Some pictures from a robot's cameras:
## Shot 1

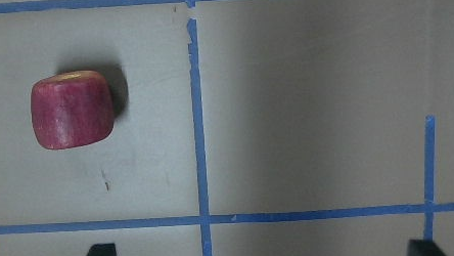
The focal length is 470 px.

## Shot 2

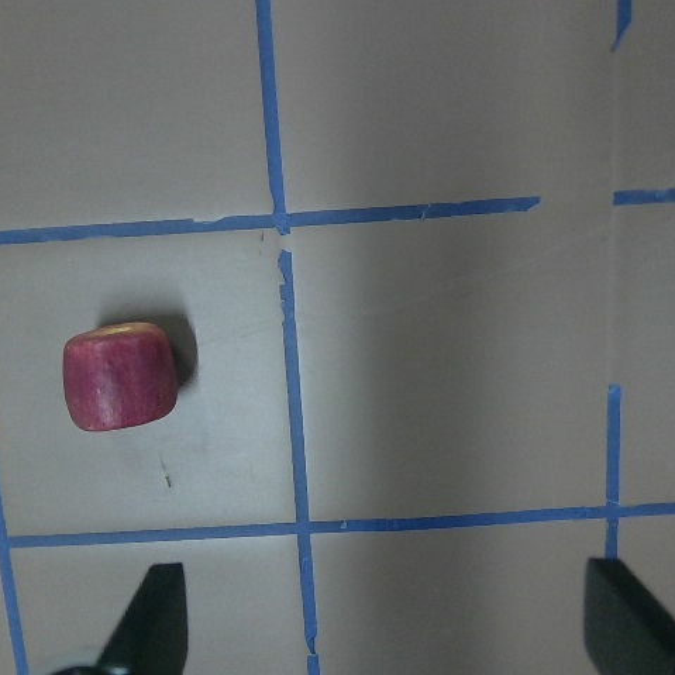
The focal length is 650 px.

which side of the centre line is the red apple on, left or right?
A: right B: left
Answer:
B: left
